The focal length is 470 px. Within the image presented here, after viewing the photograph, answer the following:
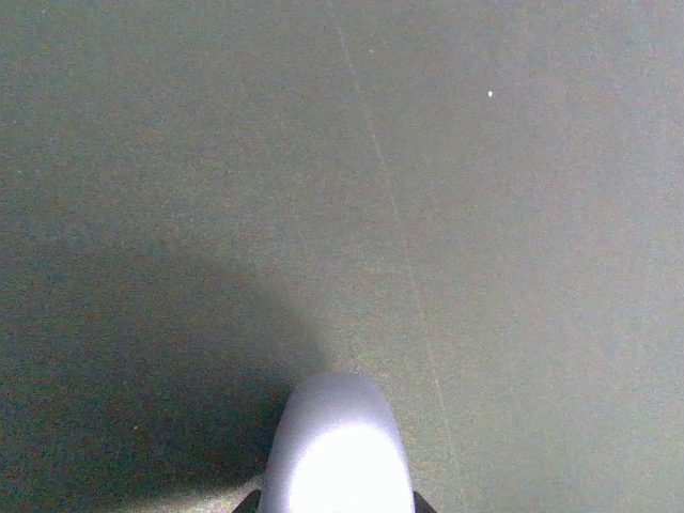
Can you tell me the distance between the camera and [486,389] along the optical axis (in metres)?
0.167

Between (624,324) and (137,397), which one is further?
(624,324)

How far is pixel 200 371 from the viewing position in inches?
4.08

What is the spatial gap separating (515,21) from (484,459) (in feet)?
0.545

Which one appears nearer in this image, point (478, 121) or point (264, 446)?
point (264, 446)

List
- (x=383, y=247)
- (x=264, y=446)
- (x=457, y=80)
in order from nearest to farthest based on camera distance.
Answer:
(x=264, y=446) → (x=383, y=247) → (x=457, y=80)

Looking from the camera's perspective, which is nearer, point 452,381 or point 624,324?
point 452,381

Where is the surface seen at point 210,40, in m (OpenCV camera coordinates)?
(-0.030, -0.050, 0.107)

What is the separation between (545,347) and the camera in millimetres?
191

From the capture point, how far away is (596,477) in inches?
8.54

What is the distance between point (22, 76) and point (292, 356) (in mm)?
82

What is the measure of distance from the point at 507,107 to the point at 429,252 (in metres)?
0.072

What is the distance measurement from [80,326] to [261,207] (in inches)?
1.86

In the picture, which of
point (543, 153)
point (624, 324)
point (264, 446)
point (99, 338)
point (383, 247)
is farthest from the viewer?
point (624, 324)

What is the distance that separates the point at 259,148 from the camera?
0.114 metres

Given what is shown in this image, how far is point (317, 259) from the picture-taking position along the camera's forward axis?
0.123m

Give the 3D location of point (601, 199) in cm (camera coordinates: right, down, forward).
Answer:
(12.5, -2.8, 22.5)

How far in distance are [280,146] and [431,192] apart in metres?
0.056

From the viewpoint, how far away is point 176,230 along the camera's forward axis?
0.332 feet

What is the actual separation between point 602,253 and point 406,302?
5.29 inches

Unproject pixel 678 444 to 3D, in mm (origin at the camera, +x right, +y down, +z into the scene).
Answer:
(206, 115, 283)

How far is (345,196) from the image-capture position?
0.130 m

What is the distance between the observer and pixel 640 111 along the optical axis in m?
0.256
